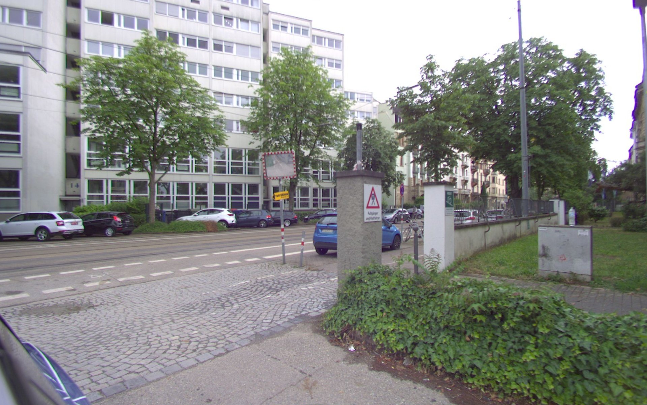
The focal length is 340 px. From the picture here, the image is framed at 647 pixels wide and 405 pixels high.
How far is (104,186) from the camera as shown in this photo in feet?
100

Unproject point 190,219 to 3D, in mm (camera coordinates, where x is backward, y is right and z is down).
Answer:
(-24195, -9179, 1271)

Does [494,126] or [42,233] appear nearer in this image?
[42,233]

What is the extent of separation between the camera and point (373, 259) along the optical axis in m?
9.68

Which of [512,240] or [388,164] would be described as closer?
[512,240]

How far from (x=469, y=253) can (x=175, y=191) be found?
105 ft

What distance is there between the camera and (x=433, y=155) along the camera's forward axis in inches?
673

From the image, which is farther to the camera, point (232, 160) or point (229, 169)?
point (232, 160)

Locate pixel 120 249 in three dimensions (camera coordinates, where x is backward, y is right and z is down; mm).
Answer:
(-13407, -7889, 1847)

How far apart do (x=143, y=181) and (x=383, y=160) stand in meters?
25.2

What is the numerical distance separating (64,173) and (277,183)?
70.0 ft

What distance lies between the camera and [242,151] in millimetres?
36969

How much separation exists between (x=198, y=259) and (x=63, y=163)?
27.5 m

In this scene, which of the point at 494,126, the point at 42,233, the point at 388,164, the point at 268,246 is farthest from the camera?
the point at 388,164

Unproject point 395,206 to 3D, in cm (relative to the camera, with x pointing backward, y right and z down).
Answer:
(-5855, 1344, 78)

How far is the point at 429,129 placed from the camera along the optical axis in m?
15.9

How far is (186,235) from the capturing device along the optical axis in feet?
69.6

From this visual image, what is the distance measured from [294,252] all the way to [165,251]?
4.79 m

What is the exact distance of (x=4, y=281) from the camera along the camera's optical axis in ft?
24.5

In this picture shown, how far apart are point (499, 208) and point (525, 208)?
416 cm

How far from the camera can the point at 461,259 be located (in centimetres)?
757

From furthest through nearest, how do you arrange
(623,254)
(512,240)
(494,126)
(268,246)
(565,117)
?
(494,126) > (565,117) > (268,246) > (512,240) > (623,254)

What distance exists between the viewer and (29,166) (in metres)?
23.2
